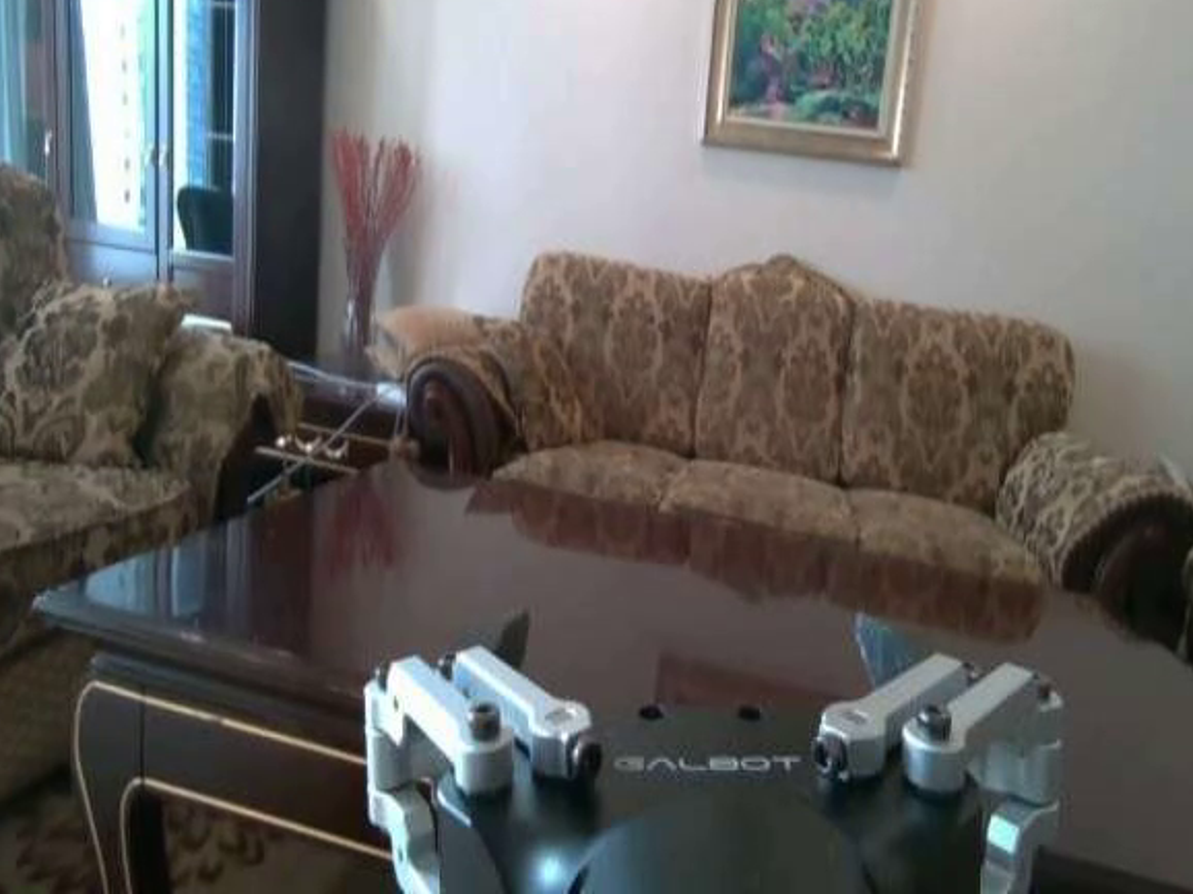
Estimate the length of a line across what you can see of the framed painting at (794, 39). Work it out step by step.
True span ≈ 76.7 cm
Edge pixels: (715, 33), (914, 50)
Span in the image = √((914 − 715)² + (50 − 33)²) = 200 px
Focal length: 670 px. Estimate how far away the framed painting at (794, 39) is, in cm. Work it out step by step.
Distance from the camera = focal length × true span ÷ span in the image = 670 × 76.7 ÷ 200 = 256.9 cm
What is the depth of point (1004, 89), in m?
2.50
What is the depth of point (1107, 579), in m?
1.70
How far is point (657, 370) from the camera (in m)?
2.51
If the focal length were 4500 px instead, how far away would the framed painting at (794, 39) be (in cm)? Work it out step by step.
Distance from the camera = focal length × true span ÷ span in the image = 4500 × 76.7 ÷ 200 = 1725.8 cm
